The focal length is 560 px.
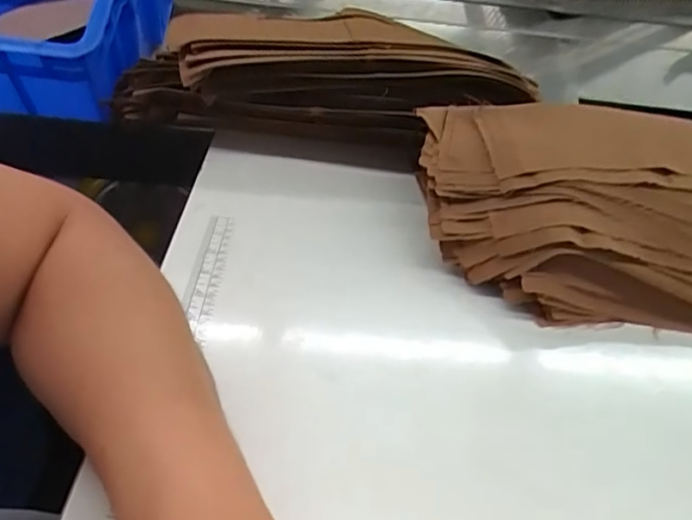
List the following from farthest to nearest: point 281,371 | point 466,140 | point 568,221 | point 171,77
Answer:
point 281,371
point 171,77
point 466,140
point 568,221

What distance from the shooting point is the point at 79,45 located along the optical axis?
51.5cm

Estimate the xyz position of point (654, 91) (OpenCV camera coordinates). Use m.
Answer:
(0.505, -0.276, 0.979)

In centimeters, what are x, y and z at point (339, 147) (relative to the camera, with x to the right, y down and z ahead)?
(-0.7, -11.4, 57.7)

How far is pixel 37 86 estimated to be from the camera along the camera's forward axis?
1.793 ft

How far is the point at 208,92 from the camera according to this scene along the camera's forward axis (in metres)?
0.520

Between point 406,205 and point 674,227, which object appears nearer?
point 674,227

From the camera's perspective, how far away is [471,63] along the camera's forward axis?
55.2 centimetres

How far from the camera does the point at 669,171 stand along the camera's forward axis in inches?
17.01

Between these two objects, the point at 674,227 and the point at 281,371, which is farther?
the point at 281,371

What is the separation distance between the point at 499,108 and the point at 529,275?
0.168 m

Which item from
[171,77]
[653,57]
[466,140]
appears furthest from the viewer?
[653,57]

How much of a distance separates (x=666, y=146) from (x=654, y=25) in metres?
0.698

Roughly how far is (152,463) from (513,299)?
0.932 ft

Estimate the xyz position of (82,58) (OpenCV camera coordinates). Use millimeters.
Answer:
(-255, -194, 528)

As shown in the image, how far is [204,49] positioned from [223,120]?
0.069 metres

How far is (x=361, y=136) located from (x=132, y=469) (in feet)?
1.338

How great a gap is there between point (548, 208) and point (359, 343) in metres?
0.225

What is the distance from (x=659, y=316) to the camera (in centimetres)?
42.2

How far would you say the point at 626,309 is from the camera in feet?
1.373

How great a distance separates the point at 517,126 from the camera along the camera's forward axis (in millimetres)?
474

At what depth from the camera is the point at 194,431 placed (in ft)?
0.777

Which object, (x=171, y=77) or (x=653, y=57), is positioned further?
(x=653, y=57)
